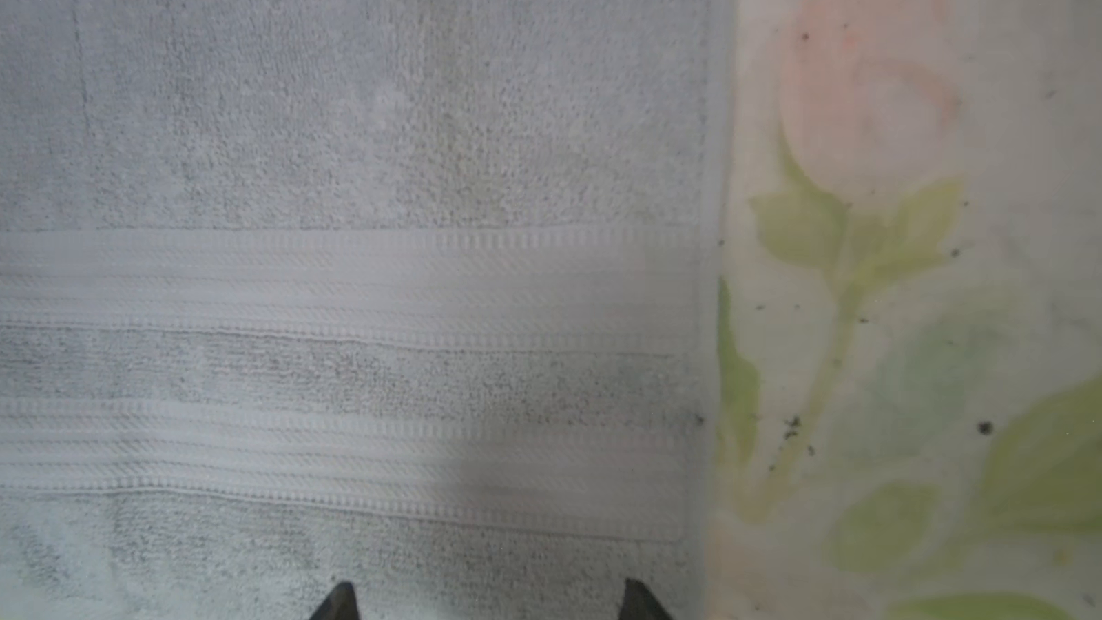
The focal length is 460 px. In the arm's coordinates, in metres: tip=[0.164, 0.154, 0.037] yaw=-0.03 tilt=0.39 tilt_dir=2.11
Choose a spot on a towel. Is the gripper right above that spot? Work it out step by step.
Towel: pixel (274, 231)
Going straight down, the gripper lands at: (507, 530)
Offset right in the image: about -0.063 m
Offset up in the image: about 0.074 m
Image right, in the arm's axes = (cos(yaw), sin(yaw)) = (cos(-0.03), sin(-0.03)) = (1.000, -0.030)
Image up, in the arm's axes = (-sin(yaw), cos(yaw)) = (0.030, 1.000)
Move = offset right * image right + offset up * image up = -0.063 * (1.000, -0.030) + 0.074 * (0.030, 1.000) = (-0.061, 0.076) m
Goal = tip + move = (0.164, 0.154) + (-0.061, 0.076) = (0.103, 0.230) m
Distance to move = sqrt((-0.061)^2 + 0.076^2) = 0.097 m
Lined up (within 0.02 m)? 0.097 >= 0.02, so no
